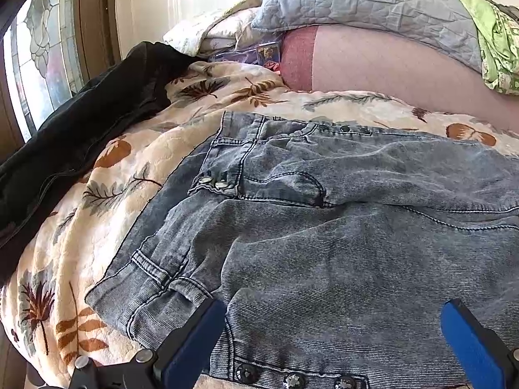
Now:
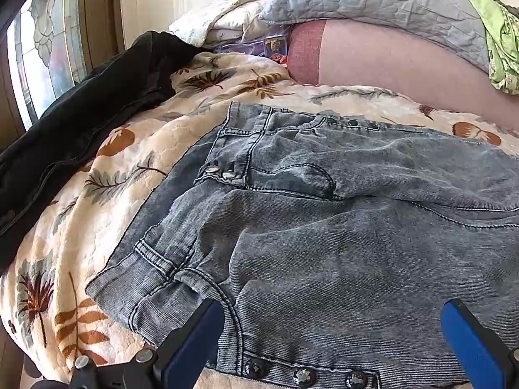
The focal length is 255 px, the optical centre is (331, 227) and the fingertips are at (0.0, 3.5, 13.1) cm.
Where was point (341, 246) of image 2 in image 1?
[331, 253]
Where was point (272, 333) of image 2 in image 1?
[263, 339]
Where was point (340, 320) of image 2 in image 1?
[329, 326]
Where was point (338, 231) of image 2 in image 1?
[328, 238]
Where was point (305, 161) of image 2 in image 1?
[295, 170]
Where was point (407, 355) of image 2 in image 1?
[396, 360]
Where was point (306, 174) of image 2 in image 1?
[296, 182]
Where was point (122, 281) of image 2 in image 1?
[119, 290]
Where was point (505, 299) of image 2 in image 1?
[498, 301]
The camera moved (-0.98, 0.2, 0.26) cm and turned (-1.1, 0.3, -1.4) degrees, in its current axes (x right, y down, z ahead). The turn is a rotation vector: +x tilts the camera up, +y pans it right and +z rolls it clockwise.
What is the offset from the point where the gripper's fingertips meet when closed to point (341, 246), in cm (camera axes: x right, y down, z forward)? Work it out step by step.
Same point in image 1: (331, 253)
Lens distortion: small
With the camera's turn undone = (331, 253) rotated by (1.1, -0.3, 1.4) degrees = (329, 248)
Parallax in x = 329 - 341 = -12 px
Pixels from centre = 329 - 331 = -2 px
Depth = (focal length * move right - pixels from centre * move ahead) / parallax = (255 * (-0.98) - (-2) * 0.26) / (-12) = (-249.9 - (-0.52)) / (-12) = -249.38 / (-12) = 20.8 cm
Right of the camera = (x - centre x) * depth / focal length = (341 - 331) * 20.8 / 255 = 0.8 cm
Down from the camera = (y - centre y) * depth / focal length = (246 - 227) * 20.8 / 255 = 1.5 cm
Offset = (right, down, depth) - fingertips = (0.8, 1.5, 20.8) - (0.0, 3.5, 13.1) = (0.8, -2.0, 7.7) cm
Is that point where the fingertips would close? no
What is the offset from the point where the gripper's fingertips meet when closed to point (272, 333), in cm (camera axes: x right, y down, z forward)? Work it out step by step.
Same point in image 1: (263, 339)
Lens distortion: too large to triangulate
Estimated depth: about 14.9 cm
Right of the camera: about -3.7 cm
Down from the camera: about 6.7 cm
Offset = (right, down, depth) - fingertips = (-3.7, 6.7, 14.9) - (0.0, 3.5, 13.1) = (-3.7, 3.2, 1.8) cm
Is that point where the fingertips would close? no
